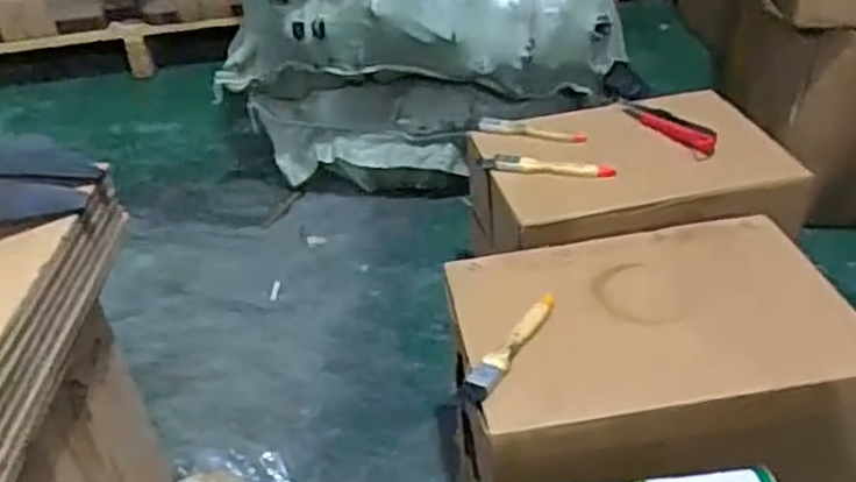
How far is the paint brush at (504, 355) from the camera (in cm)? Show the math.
Opposite edges: (553, 295), (462, 401)
Physical size parallel to the image plane ≈ 12.7 cm
Size in pixels = √((553 − 462)² + (401 − 295)²) = 140 px
Focal length ≈ 810 px
Depth = focal length × physical size ÷ size in pixels = 810 × 12.7 ÷ 140 = 73.5 cm
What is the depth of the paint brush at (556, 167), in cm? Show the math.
Opposite edges: (480, 160), (616, 174)
Physical size parallel to the image plane ≈ 16.9 cm
Size in pixels = √((616 − 480)² + (174 − 160)²) = 137 px
Depth = focal length × physical size ÷ size in pixels = 810 × 16.9 ÷ 137 = 99.9 cm
